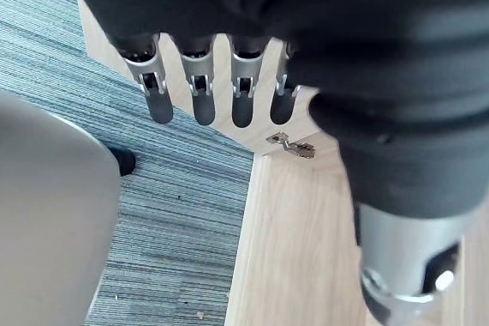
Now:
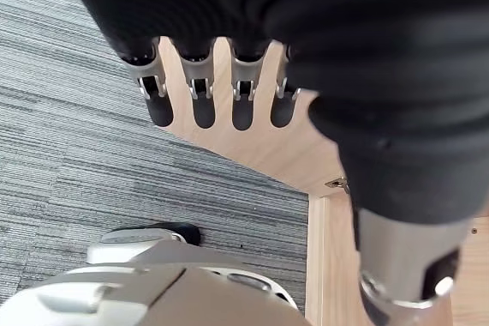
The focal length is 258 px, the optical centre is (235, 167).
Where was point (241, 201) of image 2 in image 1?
[183, 152]
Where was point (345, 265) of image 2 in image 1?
[278, 221]
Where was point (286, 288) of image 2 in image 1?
[220, 240]
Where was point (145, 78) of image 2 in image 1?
on the gripper
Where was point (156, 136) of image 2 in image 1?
[91, 70]
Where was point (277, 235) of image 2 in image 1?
[217, 190]
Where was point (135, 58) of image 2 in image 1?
on the gripper
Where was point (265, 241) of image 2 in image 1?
[204, 194]
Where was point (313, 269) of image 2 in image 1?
[247, 225]
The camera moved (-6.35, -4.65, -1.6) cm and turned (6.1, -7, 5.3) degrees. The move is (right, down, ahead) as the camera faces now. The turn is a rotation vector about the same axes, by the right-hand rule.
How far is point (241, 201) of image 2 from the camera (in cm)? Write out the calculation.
In image 1: (183, 152)
Lens distortion: small
With the camera's turn undone = (183, 152) rotated by (-6.1, 7, -5.3) degrees = (215, 183)
Disparity in x = 215 - 241 = -26 px
Pixels from centre = 215 - 235 = -20 px
Depth = (focal length * move right - pixels from centre * move ahead) / disparity = (258 * (-6.35) - (-20) * (-1.6)) / (-26) = (-1638.3 - 32) / (-26) = -1670.3 / (-26) = 64.2 cm
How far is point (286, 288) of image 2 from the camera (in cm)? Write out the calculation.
In image 1: (220, 240)
Lens distortion: small
With the camera's turn undone = (220, 240) rotated by (-6.1, 7, -5.3) degrees = (260, 271)
Disparity in x = 260 - 286 = -26 px
Pixels from centre = 260 - 235 = 25 px
Depth = (focal length * move right - pixels from centre * move ahead) / disparity = (258 * (-6.35) - 25 * (-1.6)) / (-26) = (-1638.3 - (-40)) / (-26) = -1598.3 / (-26) = 61.5 cm
